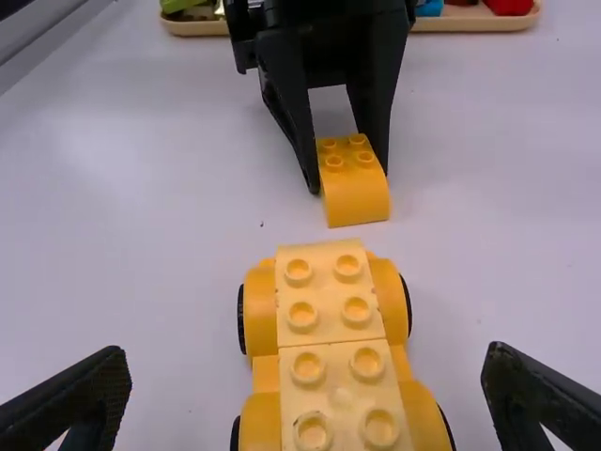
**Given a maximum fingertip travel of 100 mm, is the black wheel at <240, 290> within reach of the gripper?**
Yes.

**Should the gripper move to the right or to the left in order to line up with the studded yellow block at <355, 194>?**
right

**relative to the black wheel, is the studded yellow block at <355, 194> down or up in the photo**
up

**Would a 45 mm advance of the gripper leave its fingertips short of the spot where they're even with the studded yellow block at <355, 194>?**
Yes.

